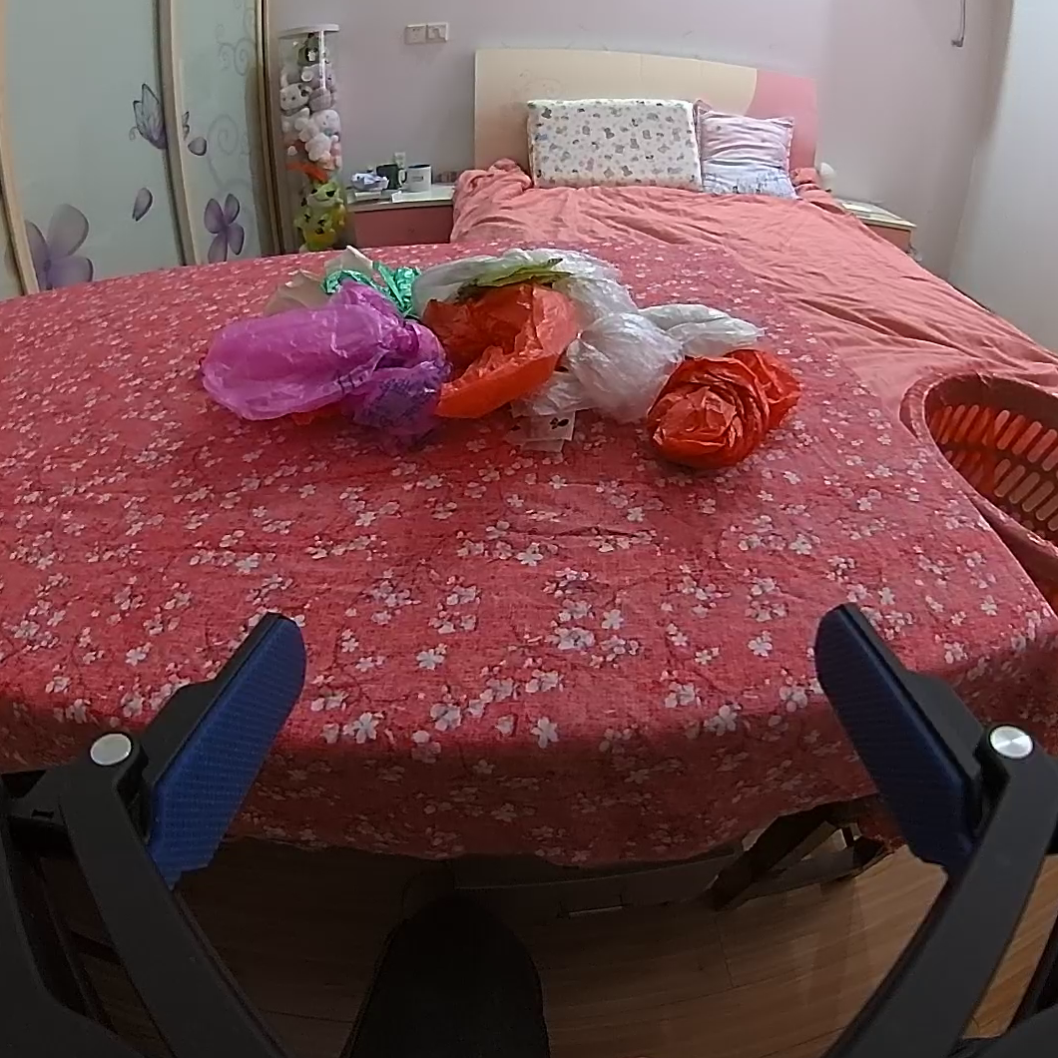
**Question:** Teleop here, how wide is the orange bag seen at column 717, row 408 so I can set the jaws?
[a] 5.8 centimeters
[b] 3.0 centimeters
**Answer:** a

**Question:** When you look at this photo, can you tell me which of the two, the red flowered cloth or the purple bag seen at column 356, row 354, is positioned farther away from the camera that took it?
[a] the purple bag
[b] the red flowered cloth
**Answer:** a

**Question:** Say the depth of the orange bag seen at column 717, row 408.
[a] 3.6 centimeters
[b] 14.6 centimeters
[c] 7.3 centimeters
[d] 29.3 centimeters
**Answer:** d

